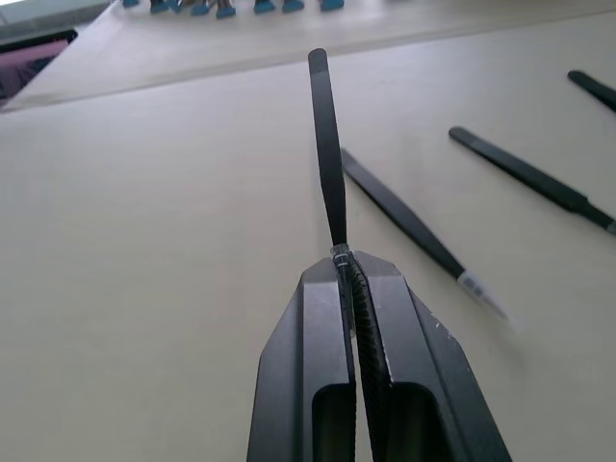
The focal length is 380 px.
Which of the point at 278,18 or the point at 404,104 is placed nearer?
the point at 404,104

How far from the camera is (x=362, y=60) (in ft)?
0.892

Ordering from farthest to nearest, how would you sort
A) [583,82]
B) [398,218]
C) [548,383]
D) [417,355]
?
[583,82], [398,218], [548,383], [417,355]

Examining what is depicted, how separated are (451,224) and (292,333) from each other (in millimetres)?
109

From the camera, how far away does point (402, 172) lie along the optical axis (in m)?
0.180

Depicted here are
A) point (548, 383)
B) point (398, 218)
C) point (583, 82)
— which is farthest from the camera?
point (583, 82)

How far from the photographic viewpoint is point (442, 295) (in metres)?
0.133

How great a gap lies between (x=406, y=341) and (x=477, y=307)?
0.075 metres

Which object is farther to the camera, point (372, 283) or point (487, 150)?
point (487, 150)

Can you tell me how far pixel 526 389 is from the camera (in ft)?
0.358

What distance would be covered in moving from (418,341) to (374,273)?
19mm

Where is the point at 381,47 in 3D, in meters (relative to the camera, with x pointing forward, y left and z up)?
(0.283, -0.056, 0.138)

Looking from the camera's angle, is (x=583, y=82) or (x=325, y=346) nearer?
(x=325, y=346)

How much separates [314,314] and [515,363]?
0.079 m

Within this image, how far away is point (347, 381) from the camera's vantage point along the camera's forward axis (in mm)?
60

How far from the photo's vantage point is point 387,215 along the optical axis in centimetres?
16.3

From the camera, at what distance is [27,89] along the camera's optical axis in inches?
13.64

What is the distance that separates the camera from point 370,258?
9.0 cm

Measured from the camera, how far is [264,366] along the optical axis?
2.55 inches

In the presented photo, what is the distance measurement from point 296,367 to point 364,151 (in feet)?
0.491

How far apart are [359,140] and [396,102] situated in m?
0.042

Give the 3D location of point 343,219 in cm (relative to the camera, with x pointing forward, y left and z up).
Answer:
(11.1, -1.0, 0.3)

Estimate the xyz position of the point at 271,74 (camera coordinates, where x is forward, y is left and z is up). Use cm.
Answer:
(28.1, 2.7, 11.6)
